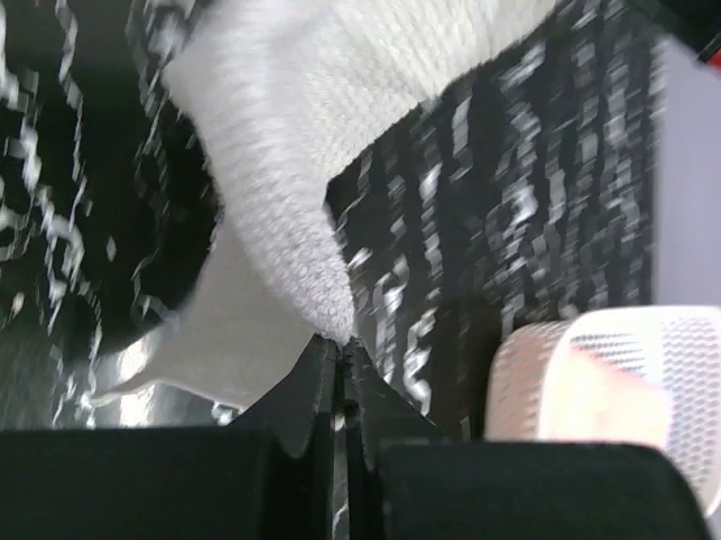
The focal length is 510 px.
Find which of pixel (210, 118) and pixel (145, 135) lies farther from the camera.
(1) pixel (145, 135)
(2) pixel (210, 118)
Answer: 1
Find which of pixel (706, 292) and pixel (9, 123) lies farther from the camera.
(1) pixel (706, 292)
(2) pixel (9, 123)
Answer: 1
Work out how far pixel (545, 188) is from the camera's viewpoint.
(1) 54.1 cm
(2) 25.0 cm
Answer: 1
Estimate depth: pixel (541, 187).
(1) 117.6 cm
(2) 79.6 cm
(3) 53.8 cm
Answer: 3
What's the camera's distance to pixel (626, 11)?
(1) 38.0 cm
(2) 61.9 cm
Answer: 2
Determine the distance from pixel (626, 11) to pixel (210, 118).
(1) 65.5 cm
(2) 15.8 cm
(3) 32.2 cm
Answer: 1
